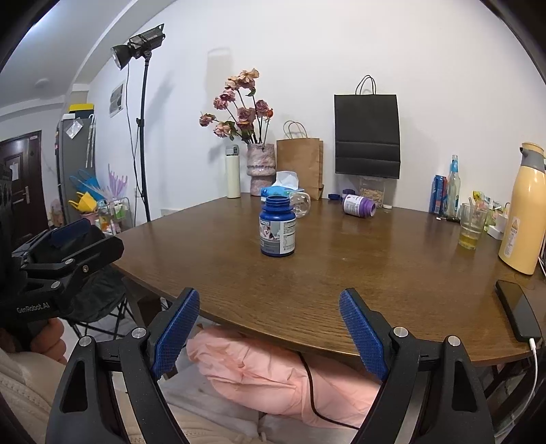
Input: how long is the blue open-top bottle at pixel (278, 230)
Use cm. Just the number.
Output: 10.5
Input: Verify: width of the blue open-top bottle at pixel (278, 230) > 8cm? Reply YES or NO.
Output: NO
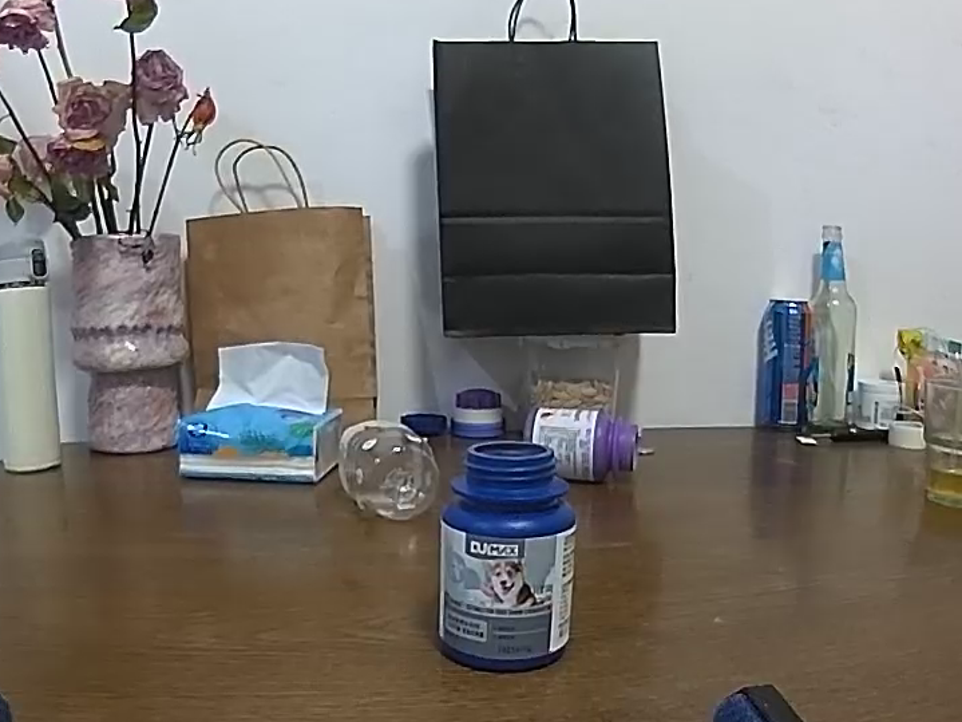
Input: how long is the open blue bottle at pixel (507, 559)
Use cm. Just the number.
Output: 10.5
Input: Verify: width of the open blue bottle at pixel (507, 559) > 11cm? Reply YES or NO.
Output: NO
